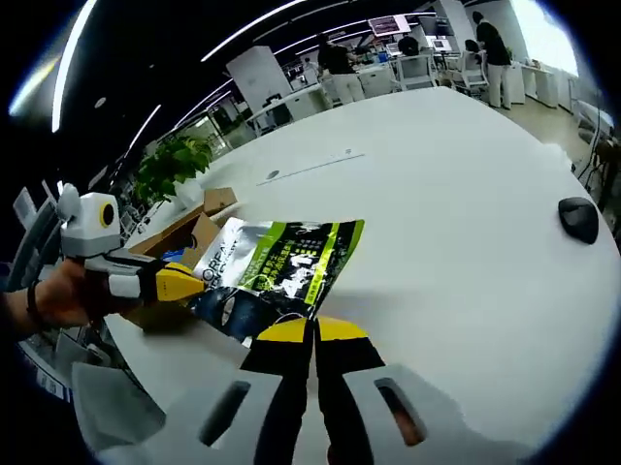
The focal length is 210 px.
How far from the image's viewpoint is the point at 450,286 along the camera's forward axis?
0.538 ft

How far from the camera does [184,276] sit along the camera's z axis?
0.535 ft

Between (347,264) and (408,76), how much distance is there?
2.470m

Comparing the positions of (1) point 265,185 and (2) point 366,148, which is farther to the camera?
(1) point 265,185

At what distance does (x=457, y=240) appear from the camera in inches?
7.57

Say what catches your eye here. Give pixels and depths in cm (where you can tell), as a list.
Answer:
- box [182,237]: 35.8 cm
- potted plant [171,165]: 59.9 cm
- dark computer mouse [579,214]
- pouch [283,263]: 15.8 cm

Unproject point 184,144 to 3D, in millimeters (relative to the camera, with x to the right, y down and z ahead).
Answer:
(-486, -323, 629)

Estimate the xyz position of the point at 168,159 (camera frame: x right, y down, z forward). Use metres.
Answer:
(-0.525, -0.256, 0.585)

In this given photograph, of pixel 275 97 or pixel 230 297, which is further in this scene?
pixel 275 97

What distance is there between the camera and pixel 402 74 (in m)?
1.618

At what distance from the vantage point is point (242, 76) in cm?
411.7

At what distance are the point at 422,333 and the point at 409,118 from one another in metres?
0.542

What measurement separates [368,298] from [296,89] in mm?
5636

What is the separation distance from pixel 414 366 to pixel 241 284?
6.65 inches

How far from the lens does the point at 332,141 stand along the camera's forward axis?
0.536 metres

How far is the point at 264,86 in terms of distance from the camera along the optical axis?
4372 millimetres

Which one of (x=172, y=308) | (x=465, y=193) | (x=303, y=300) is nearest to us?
(x=303, y=300)

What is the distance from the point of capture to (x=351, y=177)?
366 millimetres
